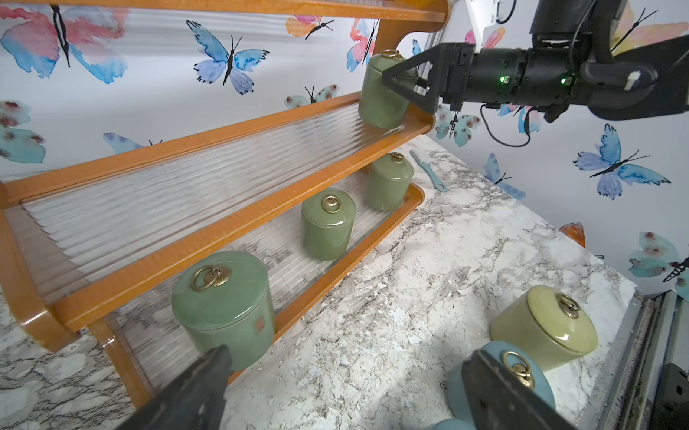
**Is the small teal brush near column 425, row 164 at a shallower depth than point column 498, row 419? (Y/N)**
N

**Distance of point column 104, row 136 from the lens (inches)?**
Along the camera's viewing axis, point column 104, row 136 is 16.5 inches out.

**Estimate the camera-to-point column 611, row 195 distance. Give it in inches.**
From the lens, point column 611, row 195 is about 20.6 inches away.

